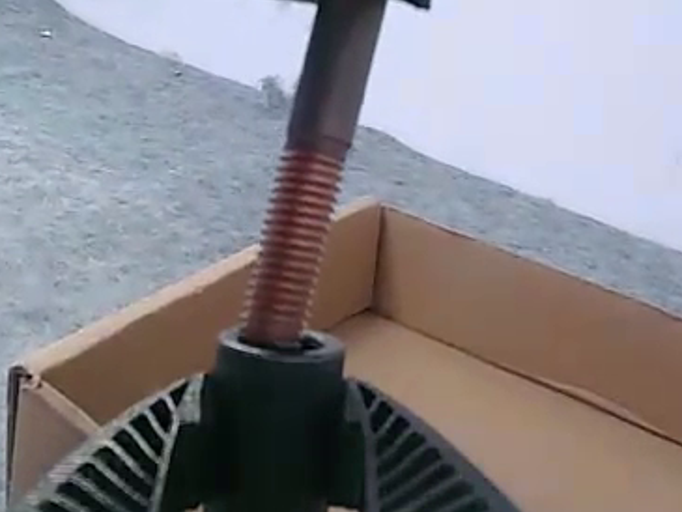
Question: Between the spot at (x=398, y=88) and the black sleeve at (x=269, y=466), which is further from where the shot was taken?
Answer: spot at (x=398, y=88)

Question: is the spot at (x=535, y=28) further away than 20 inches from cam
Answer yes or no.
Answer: no

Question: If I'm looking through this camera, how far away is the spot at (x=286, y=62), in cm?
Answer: 51.1

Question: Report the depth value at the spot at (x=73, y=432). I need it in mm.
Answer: 154

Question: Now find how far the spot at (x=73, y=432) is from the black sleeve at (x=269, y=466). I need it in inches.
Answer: 2.3

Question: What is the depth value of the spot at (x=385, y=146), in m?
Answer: 0.470

